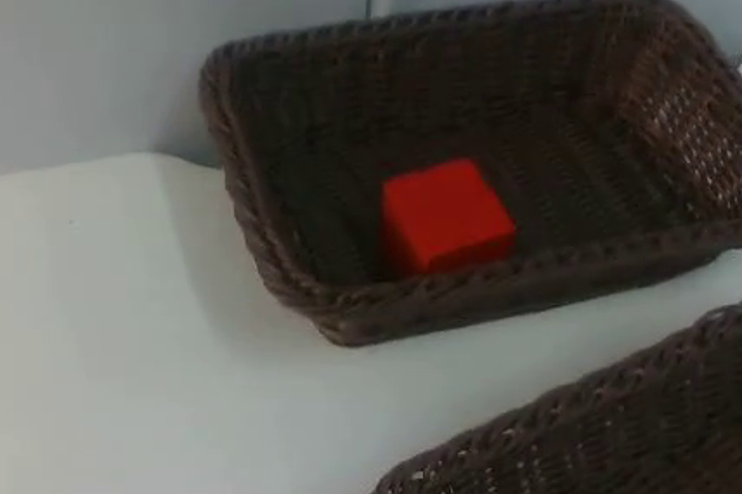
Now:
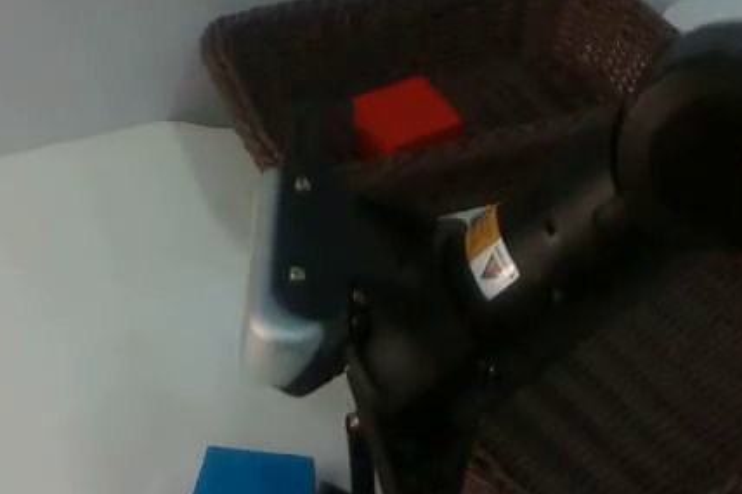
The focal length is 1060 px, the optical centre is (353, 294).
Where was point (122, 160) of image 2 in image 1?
[92, 203]
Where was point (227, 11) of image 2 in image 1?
[236, 35]
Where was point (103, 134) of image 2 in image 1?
[71, 163]
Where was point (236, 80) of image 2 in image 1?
[241, 141]
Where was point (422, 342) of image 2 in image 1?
out of view
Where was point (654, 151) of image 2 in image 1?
moved
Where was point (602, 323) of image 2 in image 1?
moved
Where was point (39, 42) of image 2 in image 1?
out of view
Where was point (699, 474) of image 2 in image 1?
out of view
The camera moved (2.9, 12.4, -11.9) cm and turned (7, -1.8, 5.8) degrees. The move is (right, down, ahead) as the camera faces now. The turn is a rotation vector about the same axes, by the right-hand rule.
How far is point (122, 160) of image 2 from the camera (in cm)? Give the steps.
Match in image 1: (92, 203)
Lens distortion: small
Without the rotation = (92, 203) rotated by (-7, 1.8, -5.8) degrees = (126, 358)
Disparity in y = 358 - 160 = 198 px
Pixels from centre = 358 - 294 = 64 px
Depth = (focal length * move down - pixels from centre * move ahead) / disparity = (1060 * 12.4 - 64 * (-11.9)) / 198 = (13144 - (-761.6)) / 198 = 13905.6 / 198 = 70.2 cm
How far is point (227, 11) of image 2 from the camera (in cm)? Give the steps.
Match in image 1: (236, 35)
Lens distortion: small
Without the rotation = (236, 35) rotated by (-7, 1.8, -5.8) degrees = (253, 180)
Disparity in y = 180 - 11 = 169 px
Pixels from centre = 180 - 294 = -114 px
Depth = (focal length * move down - pixels from centre * move ahead) / disparity = (1060 * 12.4 - (-114) * (-11.9)) / 169 = (13144 - 1356.6) / 169 = 11787.4 / 169 = 69.7 cm
